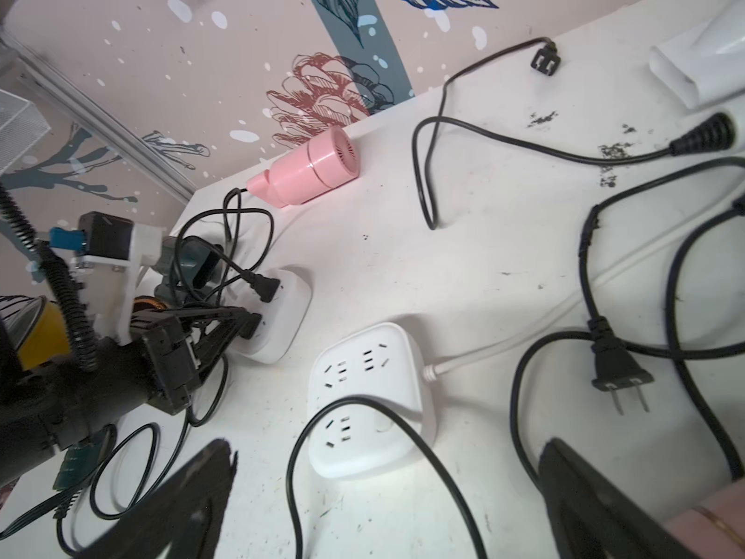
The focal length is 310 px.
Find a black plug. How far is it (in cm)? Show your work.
Location: (619, 373)
Edge pixels: (594, 385), (631, 355)
Apparent size = √((631 − 594)² + (385 − 355)²) = 48 px
Physical size ≈ 2.6 cm
Distance from the camera = focal length × physical size / apparent size = 310 × 2.6 / 48 = 16.8 cm
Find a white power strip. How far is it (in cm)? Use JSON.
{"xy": [358, 445], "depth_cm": 21.8}
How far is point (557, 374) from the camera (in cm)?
20.7
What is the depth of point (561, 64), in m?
0.355
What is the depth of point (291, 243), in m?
0.445
